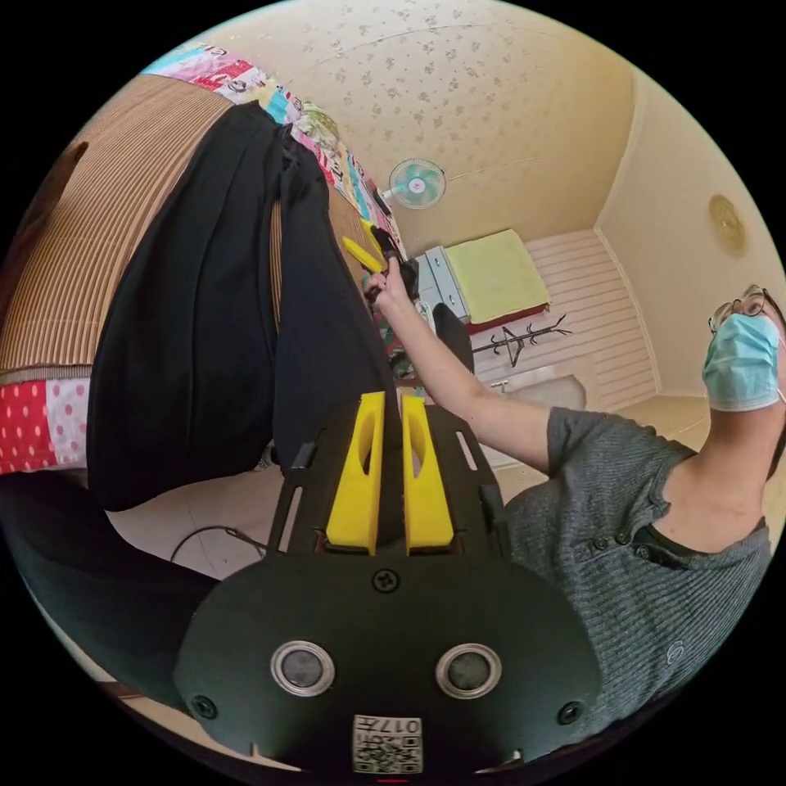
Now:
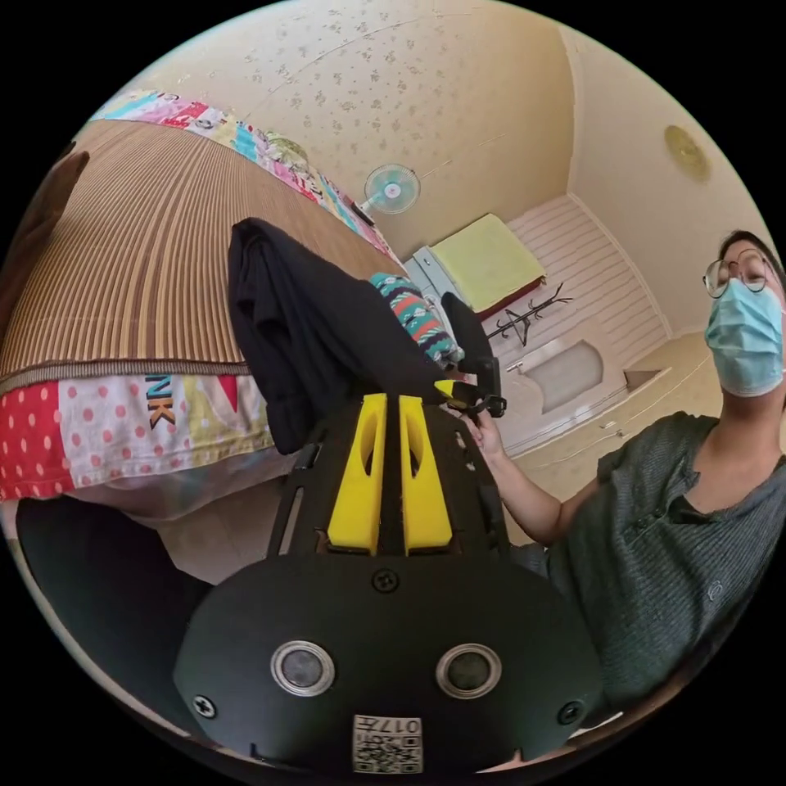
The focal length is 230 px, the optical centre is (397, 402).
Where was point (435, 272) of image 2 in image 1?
[442, 274]
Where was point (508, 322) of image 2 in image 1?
[502, 340]
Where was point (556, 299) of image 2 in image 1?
[555, 328]
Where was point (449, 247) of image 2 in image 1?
[462, 253]
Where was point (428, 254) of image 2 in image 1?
[440, 255]
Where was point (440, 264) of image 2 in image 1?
[449, 268]
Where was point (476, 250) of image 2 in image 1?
[488, 263]
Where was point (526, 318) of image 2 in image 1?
[521, 340]
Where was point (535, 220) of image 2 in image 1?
[555, 247]
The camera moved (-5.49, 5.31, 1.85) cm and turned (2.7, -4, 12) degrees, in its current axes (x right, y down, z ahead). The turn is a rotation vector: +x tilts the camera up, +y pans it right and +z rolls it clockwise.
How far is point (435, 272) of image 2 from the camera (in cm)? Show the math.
Same point in image 1: (442, 274)
Lens distortion: too large to triangulate
Depth by eye ≈ 224.1 cm
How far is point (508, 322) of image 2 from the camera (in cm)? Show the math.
Same point in image 1: (502, 340)
Lens distortion: too large to triangulate
Depth by eye ≈ 234.1 cm
